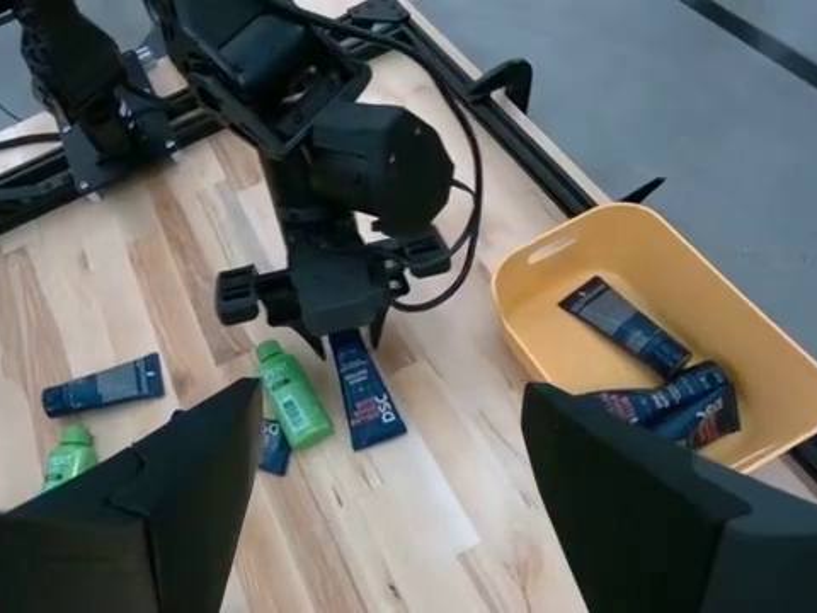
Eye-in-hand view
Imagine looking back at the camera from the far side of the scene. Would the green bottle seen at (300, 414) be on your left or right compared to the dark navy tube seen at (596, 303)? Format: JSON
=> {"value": "right"}
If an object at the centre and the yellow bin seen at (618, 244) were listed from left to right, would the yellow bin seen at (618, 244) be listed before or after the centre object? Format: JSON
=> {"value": "after"}
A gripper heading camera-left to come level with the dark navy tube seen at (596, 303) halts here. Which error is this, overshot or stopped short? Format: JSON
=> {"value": "overshot"}
